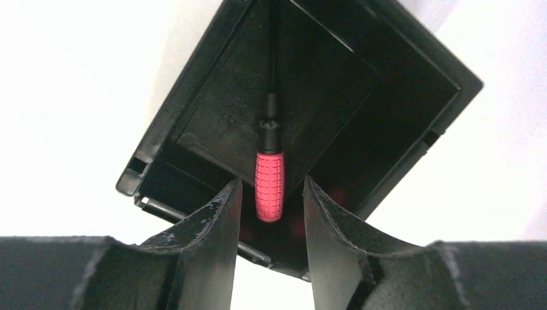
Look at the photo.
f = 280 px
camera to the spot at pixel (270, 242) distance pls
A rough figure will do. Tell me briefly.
In camera coordinates, the spot at pixel (270, 242) has a depth of 20 cm.
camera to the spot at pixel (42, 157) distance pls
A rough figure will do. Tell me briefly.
In camera coordinates, the spot at pixel (42, 157) has a depth of 20 cm.
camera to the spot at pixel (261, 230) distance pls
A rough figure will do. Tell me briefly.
In camera coordinates, the spot at pixel (261, 230) has a depth of 20 cm.
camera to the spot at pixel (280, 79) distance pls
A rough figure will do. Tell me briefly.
In camera coordinates, the spot at pixel (280, 79) has a depth of 19 cm.
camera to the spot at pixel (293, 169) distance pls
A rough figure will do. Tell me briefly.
In camera coordinates, the spot at pixel (293, 169) has a depth of 22 cm.
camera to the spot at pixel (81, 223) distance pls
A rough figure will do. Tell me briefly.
In camera coordinates, the spot at pixel (81, 223) has a depth of 22 cm.
